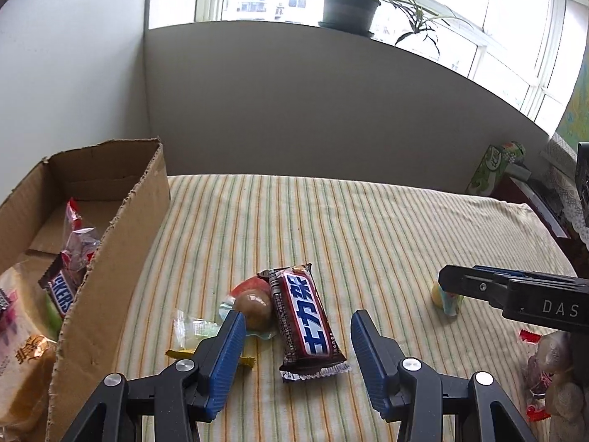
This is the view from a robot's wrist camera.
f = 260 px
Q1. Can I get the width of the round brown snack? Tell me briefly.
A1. Close to 0.9 in.

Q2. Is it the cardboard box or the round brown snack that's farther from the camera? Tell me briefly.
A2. The farther one is the cardboard box.

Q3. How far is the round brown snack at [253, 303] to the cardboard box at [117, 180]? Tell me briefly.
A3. Looks like 7.3 in.

